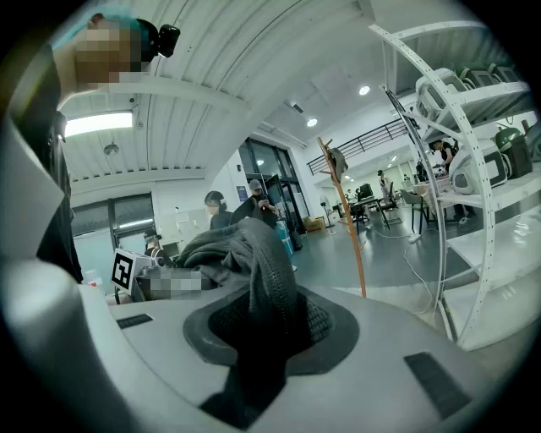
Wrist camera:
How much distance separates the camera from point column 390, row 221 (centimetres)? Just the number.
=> 266.8
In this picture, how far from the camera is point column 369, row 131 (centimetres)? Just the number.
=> 442.9
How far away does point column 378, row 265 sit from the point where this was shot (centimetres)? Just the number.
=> 132.1
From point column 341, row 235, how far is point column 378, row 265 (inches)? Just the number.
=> 85.2
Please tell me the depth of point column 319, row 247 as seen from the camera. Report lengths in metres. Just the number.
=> 3.000
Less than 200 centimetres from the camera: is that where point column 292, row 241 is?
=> No
